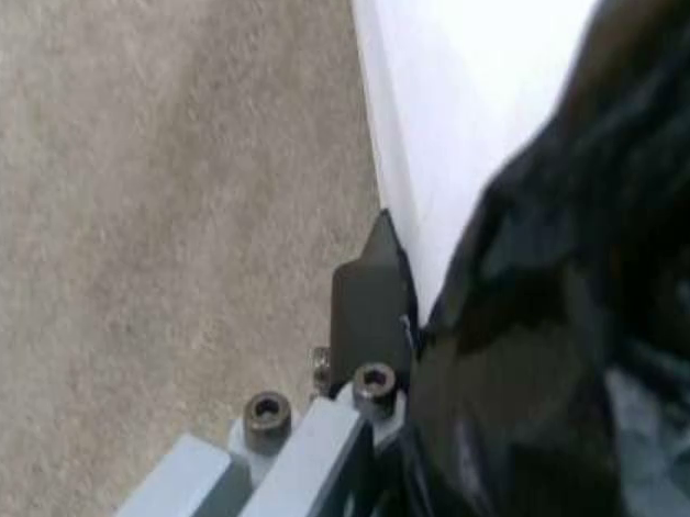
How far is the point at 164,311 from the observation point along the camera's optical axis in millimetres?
288

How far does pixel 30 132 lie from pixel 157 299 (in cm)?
8.9

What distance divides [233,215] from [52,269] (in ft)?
0.31

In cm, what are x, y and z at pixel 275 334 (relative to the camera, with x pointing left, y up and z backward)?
(3.9, -3.2, -30.6)

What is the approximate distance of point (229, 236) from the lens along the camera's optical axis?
302mm

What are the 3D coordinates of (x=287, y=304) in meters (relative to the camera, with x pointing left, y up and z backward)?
(0.033, -0.020, -0.309)

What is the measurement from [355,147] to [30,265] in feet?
0.60

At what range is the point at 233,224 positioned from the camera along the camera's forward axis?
30.3 centimetres

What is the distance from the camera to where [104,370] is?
10.92 inches

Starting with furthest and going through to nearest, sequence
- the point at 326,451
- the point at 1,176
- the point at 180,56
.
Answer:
the point at 180,56 > the point at 1,176 > the point at 326,451

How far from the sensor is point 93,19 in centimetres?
28.6

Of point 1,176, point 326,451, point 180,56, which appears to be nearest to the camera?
point 326,451

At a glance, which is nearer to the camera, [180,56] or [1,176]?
[1,176]

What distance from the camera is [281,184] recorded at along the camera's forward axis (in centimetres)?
31.3

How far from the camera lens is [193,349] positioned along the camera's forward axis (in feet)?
0.96

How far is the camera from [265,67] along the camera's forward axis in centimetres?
31.4

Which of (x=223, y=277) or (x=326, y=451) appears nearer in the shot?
(x=326, y=451)

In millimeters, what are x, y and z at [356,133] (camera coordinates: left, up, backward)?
(-8, 58, -331)

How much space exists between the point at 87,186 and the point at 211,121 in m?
0.07

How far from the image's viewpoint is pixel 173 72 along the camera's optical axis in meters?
0.30

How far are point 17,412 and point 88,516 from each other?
0.05 meters

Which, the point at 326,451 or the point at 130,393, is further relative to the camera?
the point at 130,393
